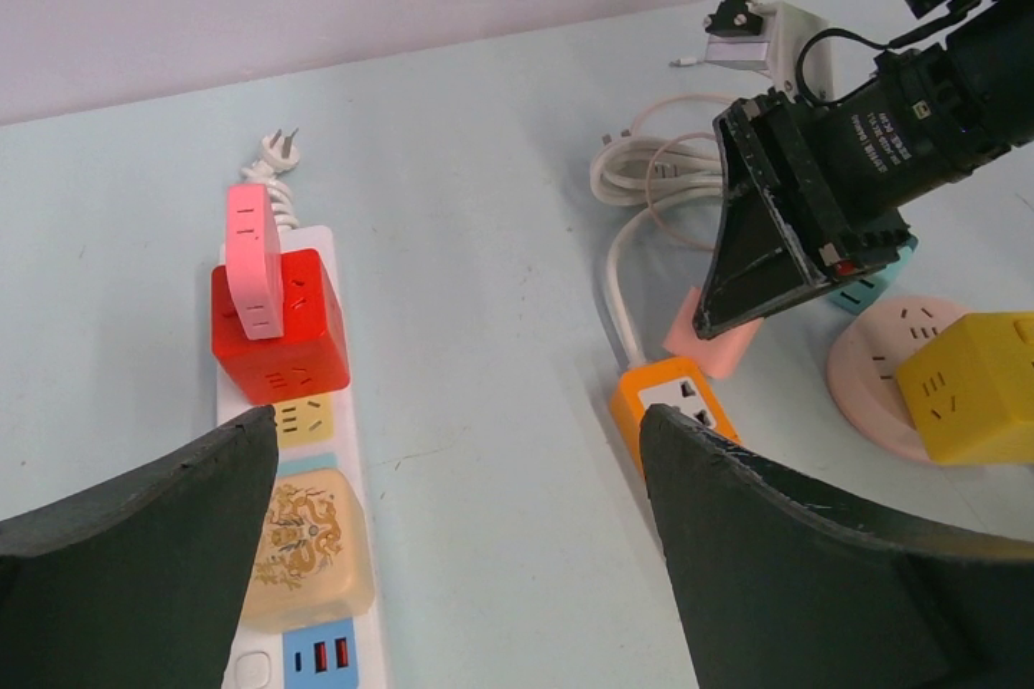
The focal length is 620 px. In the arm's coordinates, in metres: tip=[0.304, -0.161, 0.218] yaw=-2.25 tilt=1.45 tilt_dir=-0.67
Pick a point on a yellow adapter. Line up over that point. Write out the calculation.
Yellow adapter: pixel (984, 385)
Spot straight below the gripper: (474, 598)
Error right in the picture ≈ 0.244 m
Error up in the picture ≈ 0.077 m
Picture right, in the arm's axes = (cos(yaw), sin(yaw)) = (cos(-2.25), sin(-2.25)) = (-0.628, -0.778)
Picture up, in the arm's axes = (-sin(yaw), cos(yaw)) = (0.778, -0.628)
Move = error right × picture right + error up × picture up = 0.244 × (-0.628, -0.778) + 0.077 × (0.778, -0.628) = (-0.093, -0.238) m
Goal = tip + move = (0.304, -0.161) + (-0.093, -0.238) = (0.211, -0.399) m
Distance to move = √((-0.093)² + (-0.238)²) = 0.256 m
Lined up to begin with (within 0.02 m)? 0.256 ≥ 0.02, so no
